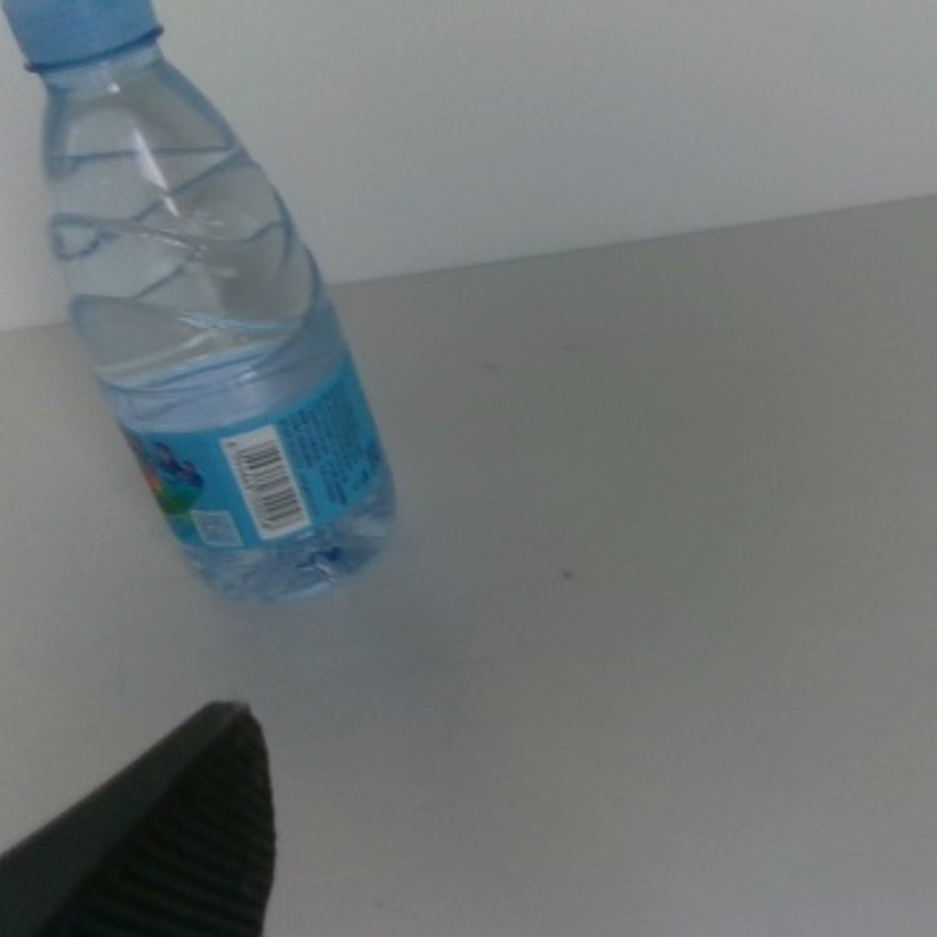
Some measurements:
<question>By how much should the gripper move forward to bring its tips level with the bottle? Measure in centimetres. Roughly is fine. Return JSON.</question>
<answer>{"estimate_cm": 20}</answer>
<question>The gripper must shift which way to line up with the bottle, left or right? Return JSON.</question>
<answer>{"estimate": "left"}</answer>
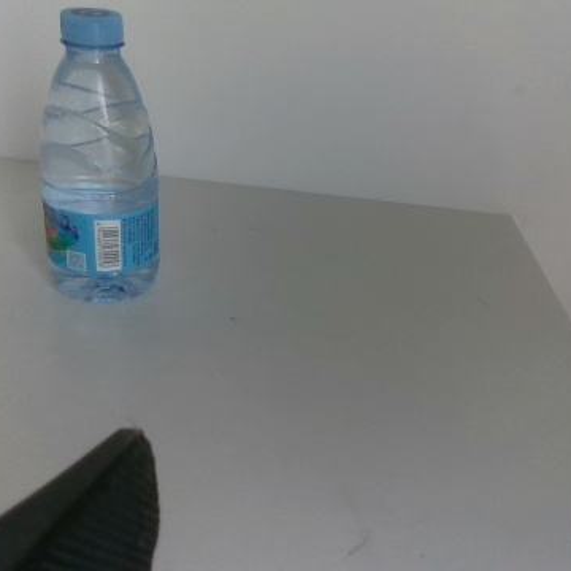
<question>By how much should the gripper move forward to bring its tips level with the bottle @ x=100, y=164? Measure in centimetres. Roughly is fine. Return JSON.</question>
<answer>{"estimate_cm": 30}</answer>
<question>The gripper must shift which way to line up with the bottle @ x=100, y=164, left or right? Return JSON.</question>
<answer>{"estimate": "left"}</answer>
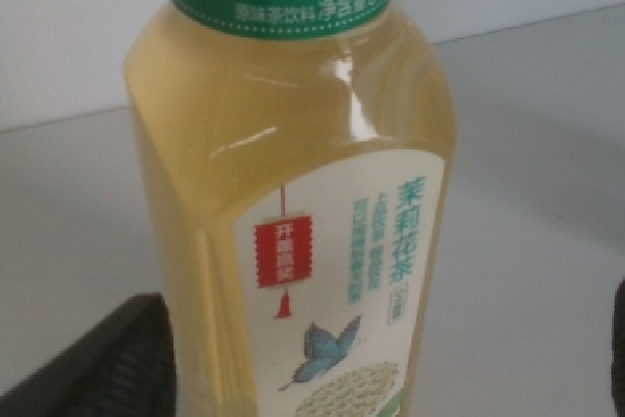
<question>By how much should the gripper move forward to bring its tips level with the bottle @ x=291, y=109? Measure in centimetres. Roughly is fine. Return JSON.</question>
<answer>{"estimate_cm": 5}</answer>
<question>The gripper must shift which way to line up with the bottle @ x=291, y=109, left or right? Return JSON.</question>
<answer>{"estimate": "left"}</answer>
